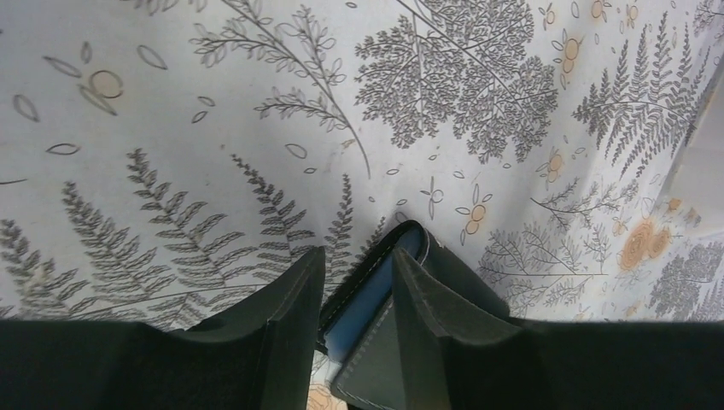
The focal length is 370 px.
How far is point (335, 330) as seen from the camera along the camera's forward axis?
0.156 m

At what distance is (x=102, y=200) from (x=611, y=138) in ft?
0.876

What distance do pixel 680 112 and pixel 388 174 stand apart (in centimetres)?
24.9

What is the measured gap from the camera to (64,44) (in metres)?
0.094

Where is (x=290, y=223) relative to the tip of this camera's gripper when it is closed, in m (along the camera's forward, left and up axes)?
(-0.008, 0.026, 0.013)

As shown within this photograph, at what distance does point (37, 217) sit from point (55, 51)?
1.79 inches

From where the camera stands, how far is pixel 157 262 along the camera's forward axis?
0.122 meters

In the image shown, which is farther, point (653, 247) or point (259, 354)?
point (653, 247)

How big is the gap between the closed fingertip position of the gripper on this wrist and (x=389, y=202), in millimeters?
28

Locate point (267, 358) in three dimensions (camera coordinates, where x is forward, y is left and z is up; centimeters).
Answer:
(6.6, 1.7, -2.7)

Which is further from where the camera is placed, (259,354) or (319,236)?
(319,236)

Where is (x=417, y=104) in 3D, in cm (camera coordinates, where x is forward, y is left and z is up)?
(15.2, -2.2, 4.3)

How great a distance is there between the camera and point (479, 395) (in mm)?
53

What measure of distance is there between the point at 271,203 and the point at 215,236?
22 mm

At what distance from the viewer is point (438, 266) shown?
0.537 ft

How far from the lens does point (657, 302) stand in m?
0.363

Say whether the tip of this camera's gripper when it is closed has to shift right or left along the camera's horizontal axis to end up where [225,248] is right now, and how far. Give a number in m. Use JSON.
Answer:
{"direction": "left", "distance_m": 0.047}

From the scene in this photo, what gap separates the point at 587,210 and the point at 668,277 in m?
0.195

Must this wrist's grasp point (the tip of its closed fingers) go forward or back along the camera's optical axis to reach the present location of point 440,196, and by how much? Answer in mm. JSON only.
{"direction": "forward", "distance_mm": 25}

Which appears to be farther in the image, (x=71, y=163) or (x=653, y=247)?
(x=653, y=247)

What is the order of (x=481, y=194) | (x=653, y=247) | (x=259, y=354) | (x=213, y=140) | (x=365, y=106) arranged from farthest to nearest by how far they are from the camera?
(x=653, y=247) → (x=481, y=194) → (x=365, y=106) → (x=213, y=140) → (x=259, y=354)

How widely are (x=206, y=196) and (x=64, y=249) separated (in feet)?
0.139

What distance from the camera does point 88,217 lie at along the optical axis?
108 millimetres

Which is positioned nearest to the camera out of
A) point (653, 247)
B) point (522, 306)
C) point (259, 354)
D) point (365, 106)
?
point (259, 354)

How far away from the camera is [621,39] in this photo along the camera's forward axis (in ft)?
0.667

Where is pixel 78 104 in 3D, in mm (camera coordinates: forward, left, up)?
(99, 78, 28)

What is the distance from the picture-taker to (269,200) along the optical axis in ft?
0.439
